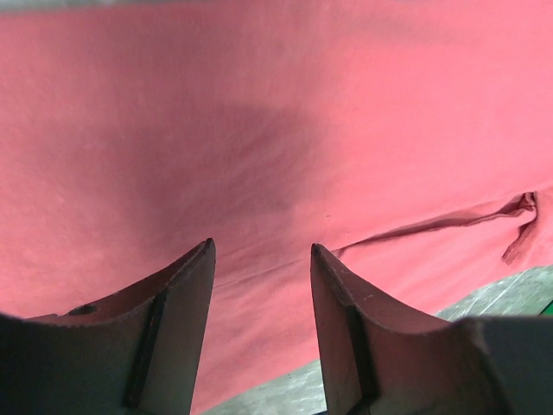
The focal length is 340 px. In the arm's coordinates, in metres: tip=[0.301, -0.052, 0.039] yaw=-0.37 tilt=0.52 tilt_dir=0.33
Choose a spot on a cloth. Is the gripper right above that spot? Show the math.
Cloth: at (377, 130)
Going straight down, the gripper lands at: (240, 215)
Gap right in the picture ≈ 0.075 m
Gap up in the picture ≈ 0.036 m
Picture right, in the arm's axes = (cos(yaw), sin(yaw)) = (cos(-0.37), sin(-0.37)) = (0.932, -0.362)
Picture up, in the arm's axes = (-sin(yaw), cos(yaw)) = (0.362, 0.932)
Move = gap right × picture right + gap up × picture up = 0.075 × (0.932, -0.362) + 0.036 × (0.362, 0.932) = (0.083, 0.006) m
New position = tip + move = (0.301, -0.052) + (0.083, 0.006) = (0.384, -0.046) m
Length of the move = √(0.083² + 0.006²) = 0.083 m
Lined up (within 0.02 m)? 0.083 ≥ 0.02, so no
